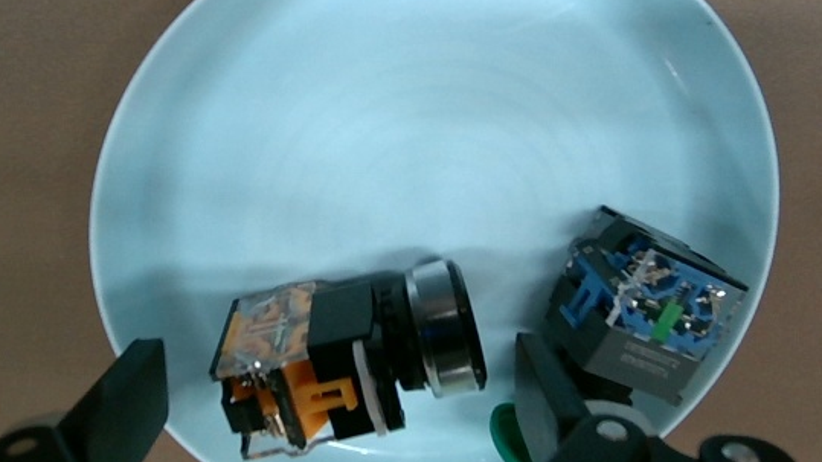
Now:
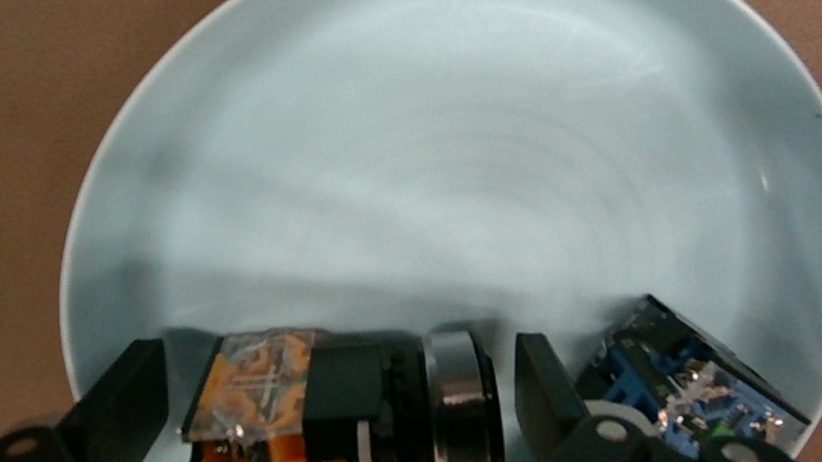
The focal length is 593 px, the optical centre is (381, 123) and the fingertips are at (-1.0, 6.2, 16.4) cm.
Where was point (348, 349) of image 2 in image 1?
[342, 290]
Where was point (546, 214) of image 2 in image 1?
[498, 149]
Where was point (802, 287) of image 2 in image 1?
[733, 177]
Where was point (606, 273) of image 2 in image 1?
[560, 193]
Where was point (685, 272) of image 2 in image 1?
[631, 180]
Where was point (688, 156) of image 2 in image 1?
[613, 78]
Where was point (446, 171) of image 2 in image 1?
[402, 126]
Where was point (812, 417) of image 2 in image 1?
[749, 284]
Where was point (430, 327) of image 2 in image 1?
[413, 263]
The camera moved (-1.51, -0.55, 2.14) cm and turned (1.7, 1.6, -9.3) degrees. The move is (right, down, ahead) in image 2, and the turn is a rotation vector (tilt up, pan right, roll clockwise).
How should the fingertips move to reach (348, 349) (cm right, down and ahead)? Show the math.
Match in image 1: (342, 290)
Lens distortion: small
Without the rotation = (342, 290) rotated by (-1.7, -1.6, 9.3) degrees = (297, 300)
Parallax in x = 297 - 348 = -51 px
Pixels from centre = 297 - 381 = -84 px
Depth = (focal length · move right - pixels from centre · move ahead) / parallax = (593 · (-1.51) - (-84) · 2.14) / (-51) = (-895.43 - (-179.76)) / (-51) = -715.67 / (-51) = 14.0 cm
Right of the camera = (x - centre x) · depth / focal length = (348 - 381) · 14.0 / 593 = -0.8 cm
Down from the camera = (y - centre y) · depth / focal length = (349 - 123) · 14.0 / 593 = 5.3 cm
Offset = (right, down, depth) - fingertips = (-0.8, 5.3, 14.0) - (-1.0, 6.2, 16.4) = (0.2, -0.9, -2.4) cm
Between the fingers? maybe
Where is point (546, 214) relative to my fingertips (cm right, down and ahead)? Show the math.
Match in image 1: (498, 149)
Lens distortion: small
Without the rotation = (498, 149) rotated by (-1.7, -1.6, 9.3) degrees = (474, 184)
Parallax in x = 474 - 546 = -72 px
Pixels from centre = 474 - 381 = 93 px
Depth = (focal length · move right - pixels from centre · move ahead) / parallax = (593 · (-1.51) - 93 · 2.14) / (-72) = (-895.43 - 199.02) / (-72) = -1094.45 / (-72) = 15.2 cm
Right of the camera = (x - centre x) · depth / focal length = (546 - 381) · 15.2 / 593 = 4.2 cm
Down from the camera = (y - centre y) · depth / focal length = (214 - 123) · 15.2 / 593 = 2.3 cm
Offset = (right, down, depth) - fingertips = (4.2, 2.3, 15.2) - (-1.0, 6.2, 16.4) = (5.2, -3.9, -1.2) cm
Between the fingers? no
